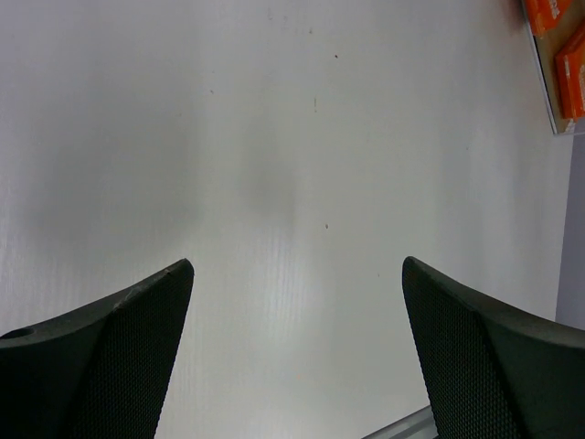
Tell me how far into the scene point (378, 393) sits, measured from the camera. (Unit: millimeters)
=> Its depth is about 355 millimeters.
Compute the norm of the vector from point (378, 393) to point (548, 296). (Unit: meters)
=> They're about 0.437 meters apart.
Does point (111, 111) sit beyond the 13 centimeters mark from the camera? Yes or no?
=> yes
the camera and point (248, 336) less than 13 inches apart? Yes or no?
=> yes
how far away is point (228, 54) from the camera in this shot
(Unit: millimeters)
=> Its depth is about 233 millimeters.
